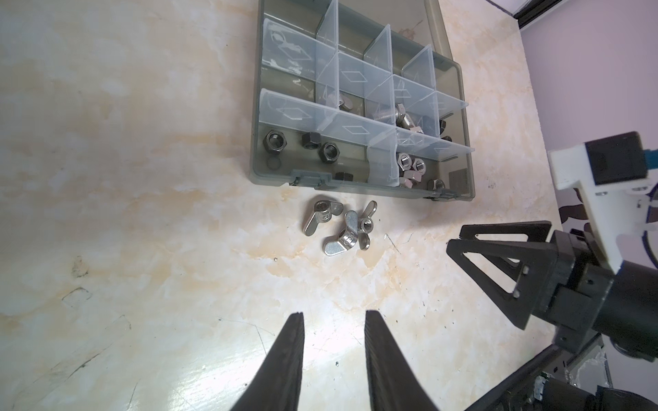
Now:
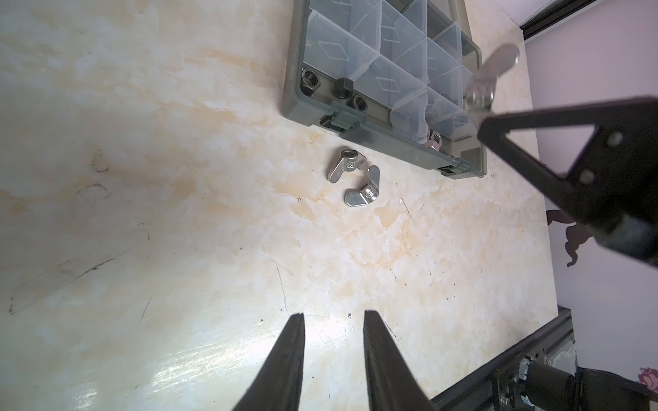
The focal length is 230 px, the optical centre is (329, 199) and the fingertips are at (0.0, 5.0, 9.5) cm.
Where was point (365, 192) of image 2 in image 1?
[343, 240]
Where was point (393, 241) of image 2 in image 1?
[380, 279]
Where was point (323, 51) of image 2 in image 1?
[283, 115]
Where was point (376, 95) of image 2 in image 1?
[348, 137]
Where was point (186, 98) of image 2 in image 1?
[155, 187]
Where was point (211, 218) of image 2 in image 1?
[189, 296]
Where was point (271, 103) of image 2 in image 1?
[239, 172]
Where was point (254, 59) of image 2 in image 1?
[219, 132]
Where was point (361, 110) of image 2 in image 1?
[331, 160]
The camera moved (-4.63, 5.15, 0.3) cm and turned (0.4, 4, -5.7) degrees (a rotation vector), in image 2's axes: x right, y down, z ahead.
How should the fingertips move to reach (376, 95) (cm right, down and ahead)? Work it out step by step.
Same point in image 1: (348, 137)
Lens distortion: small
Without the rotation = (348, 137) rotated by (-0.4, -4, 5.7) degrees = (338, 140)
Shift in y = 140 - 95 = 45 px
Pixels from centre = 140 - 199 = -59 px
Depth = (focal length · move down - pixels from centre · move ahead) / shift = (230 · 5.15 - (-59) · 0.3) / 45 = (1184.5 - (-17.7)) / 45 = 1202.2 / 45 = 26.7 cm
Right of the camera ≈ 5.4 cm
Down from the camera ≈ -11.3 cm
Offset = (right, down, depth) - fingertips = (5.4, -11.3, 26.7) - (0.0, 5.0, 9.5) = (5.4, -16.3, 17.2) cm
Between the fingers? no
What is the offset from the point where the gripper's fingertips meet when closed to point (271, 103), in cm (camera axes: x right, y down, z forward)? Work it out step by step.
Same point in image 1: (239, 172)
Lens distortion: small, but non-square pixels can throw off triangulation
Estimated depth ≈ 21.7 cm
Right of the camera ≈ -5.6 cm
Down from the camera ≈ -8.4 cm
Offset = (right, down, depth) - fingertips = (-5.6, -8.4, 21.7) - (0.0, 5.0, 9.5) = (-5.6, -13.4, 12.2) cm
Between the fingers? no
